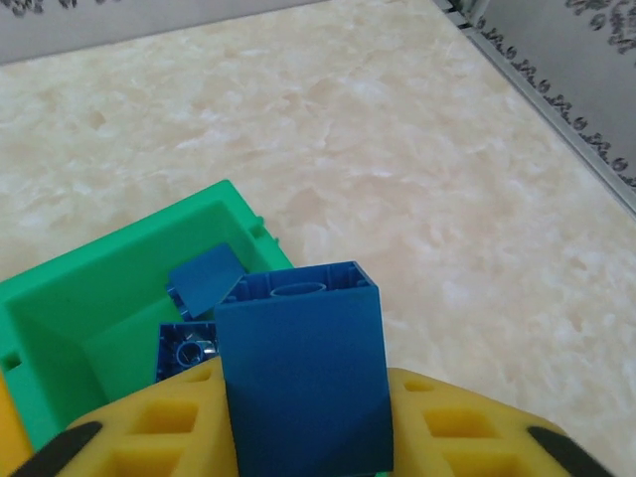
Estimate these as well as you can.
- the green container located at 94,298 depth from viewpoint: 7.7 inches.
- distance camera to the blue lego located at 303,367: 2.9 inches.
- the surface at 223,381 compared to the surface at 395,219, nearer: The surface at 223,381.
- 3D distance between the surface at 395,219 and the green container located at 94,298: 8.1 inches.
